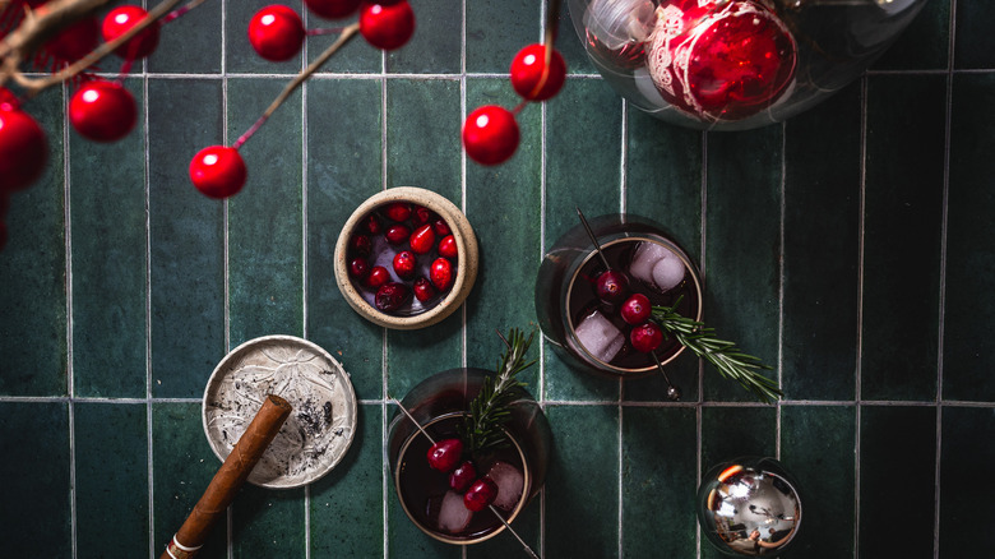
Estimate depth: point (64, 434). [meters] 0.603m
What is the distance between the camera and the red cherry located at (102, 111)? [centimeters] 25.2cm
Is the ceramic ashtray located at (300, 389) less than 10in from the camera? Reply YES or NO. NO
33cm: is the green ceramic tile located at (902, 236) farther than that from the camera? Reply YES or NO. YES
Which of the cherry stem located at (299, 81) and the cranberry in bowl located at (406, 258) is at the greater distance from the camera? the cranberry in bowl
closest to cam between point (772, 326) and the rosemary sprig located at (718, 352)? the rosemary sprig located at (718, 352)
